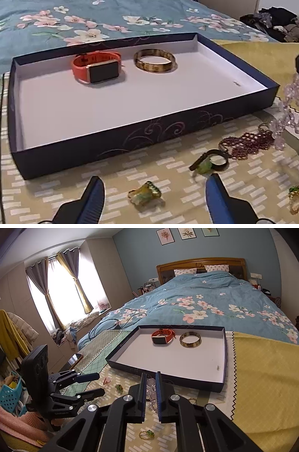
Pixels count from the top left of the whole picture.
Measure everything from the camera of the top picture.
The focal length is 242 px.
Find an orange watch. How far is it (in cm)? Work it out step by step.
Location: (98, 68)
Opposite edges: (72, 72), (120, 62)
Size in pixels = sqrt((120 - 72)**2 + (72 - 62)**2) = 49 px
Actual size ~ 6.2 cm
Depth = focal length * actual size / size in pixels = 242 * 6.2 / 49 = 30.6 cm
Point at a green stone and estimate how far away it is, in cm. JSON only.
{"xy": [209, 162], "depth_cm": 19.5}
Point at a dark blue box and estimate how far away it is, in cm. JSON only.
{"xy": [113, 141], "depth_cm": 19.3}
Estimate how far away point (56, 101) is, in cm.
25.8
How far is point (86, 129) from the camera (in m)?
0.227
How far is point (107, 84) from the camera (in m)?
0.293
